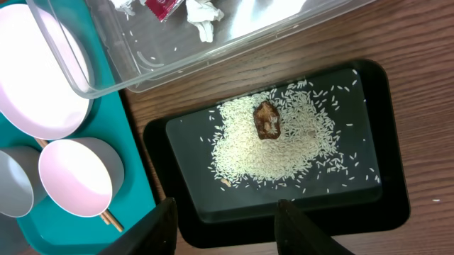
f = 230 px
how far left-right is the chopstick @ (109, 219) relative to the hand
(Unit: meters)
My estimate is 0.197 m left.
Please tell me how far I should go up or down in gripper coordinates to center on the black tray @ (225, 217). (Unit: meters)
Move the gripper 0.188 m down.
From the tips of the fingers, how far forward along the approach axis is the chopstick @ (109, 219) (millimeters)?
The chopstick @ (109, 219) is 213 mm ahead.
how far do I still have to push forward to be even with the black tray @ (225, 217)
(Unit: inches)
Around 7.0 in forward.
